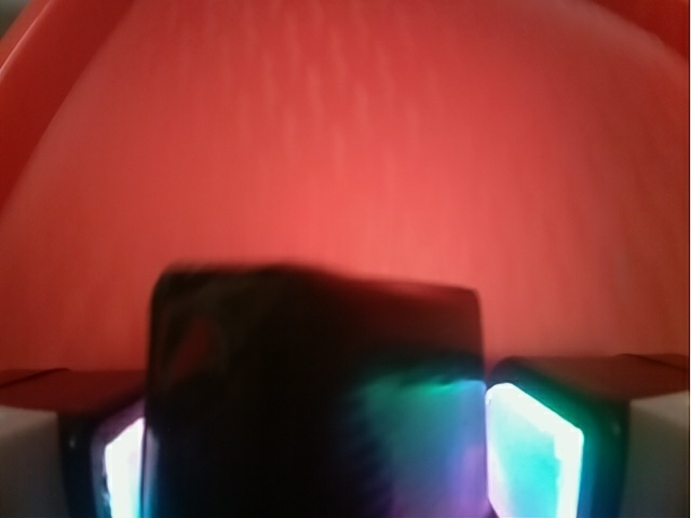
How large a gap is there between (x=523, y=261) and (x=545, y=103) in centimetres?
4.7

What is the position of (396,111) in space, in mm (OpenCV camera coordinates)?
(19, -41, 95)

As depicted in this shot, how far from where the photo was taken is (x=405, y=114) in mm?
95

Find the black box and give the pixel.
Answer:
(312, 394)

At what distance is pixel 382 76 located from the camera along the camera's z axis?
97 mm

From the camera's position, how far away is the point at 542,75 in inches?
3.80

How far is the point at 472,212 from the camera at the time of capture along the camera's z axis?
89 millimetres

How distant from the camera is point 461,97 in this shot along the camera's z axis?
9.6cm

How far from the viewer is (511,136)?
93 mm

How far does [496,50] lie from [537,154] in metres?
0.03

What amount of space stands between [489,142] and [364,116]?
3.4cm

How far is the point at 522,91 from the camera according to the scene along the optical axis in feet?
0.31

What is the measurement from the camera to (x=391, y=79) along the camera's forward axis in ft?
0.32

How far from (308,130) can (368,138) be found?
16mm

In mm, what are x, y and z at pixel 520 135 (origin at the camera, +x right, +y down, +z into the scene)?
(52, -35, 93)
